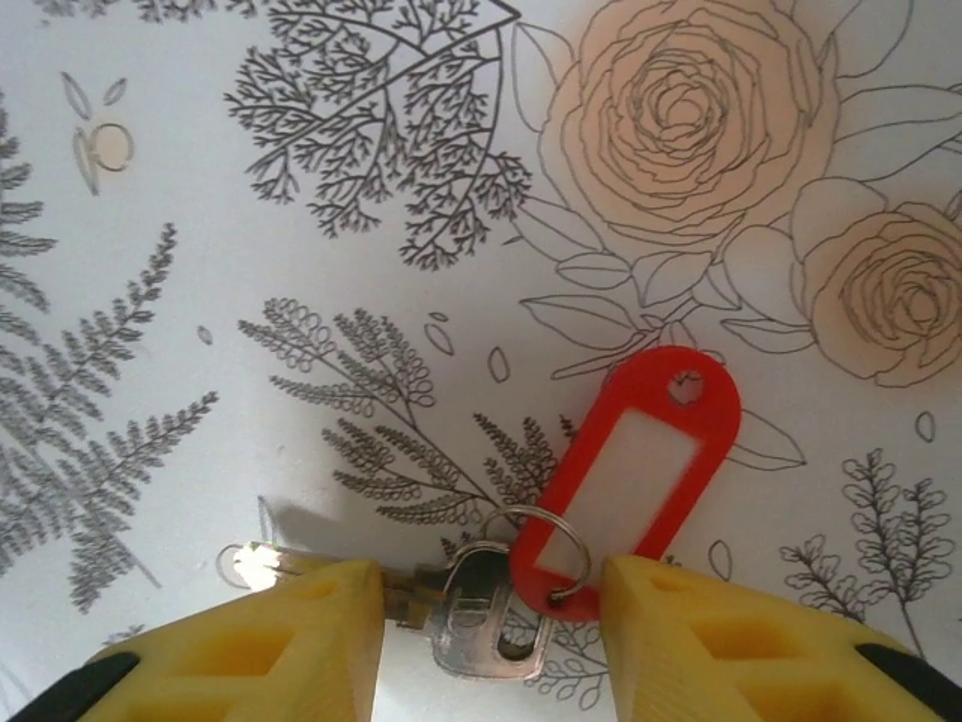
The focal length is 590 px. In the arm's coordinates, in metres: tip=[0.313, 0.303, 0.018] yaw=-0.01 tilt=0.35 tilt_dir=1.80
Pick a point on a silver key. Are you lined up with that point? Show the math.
Silver key: at (484, 614)
Spot straight below the gripper: (494, 571)
Offset right in the picture ≈ -0.002 m
Offset up in the picture ≈ -0.008 m
Picture right, in the arm's axes = (cos(yaw), sin(yaw)) = (cos(-0.01), sin(-0.01)) = (1.000, -0.010)
Picture up, in the arm's axes = (-sin(yaw), cos(yaw)) = (0.010, 1.000)
Move = offset right · picture right + offset up · picture up = -0.002 · (1.000, -0.010) + (-0.008) · (0.010, 1.000) = (-0.002, -0.008) m
Target = tip + move = (0.313, 0.303) + (-0.002, -0.008) = (0.311, 0.295) m
Distance to move = √((-0.002)² + (-0.008)²) = 0.008 m
Lined up (within 0.02 m)? 0.008 < 0.02, so yes
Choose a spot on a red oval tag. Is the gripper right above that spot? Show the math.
Red oval tag: at (639, 452)
Spot straight below the gripper: (494, 571)
Offset right in the picture ≈ 0.023 m
Offset up in the picture ≈ 0.021 m
Picture right, in the arm's axes = (cos(yaw), sin(yaw)) = (cos(-0.01), sin(-0.01)) = (1.000, -0.010)
Picture up, in the arm's axes = (-sin(yaw), cos(yaw)) = (0.010, 1.000)
Move = offset right · picture right + offset up · picture up = 0.023 · (1.000, -0.010) + 0.021 · (0.010, 1.000) = (0.023, 0.021) m
Target = tip + move = (0.313, 0.303) + (0.023, 0.021) = (0.336, 0.324) m
Distance to move = √(0.023² + 0.021²) = 0.031 m
Lined up (within 0.02 m)? 0.031 ≥ 0.02, so no
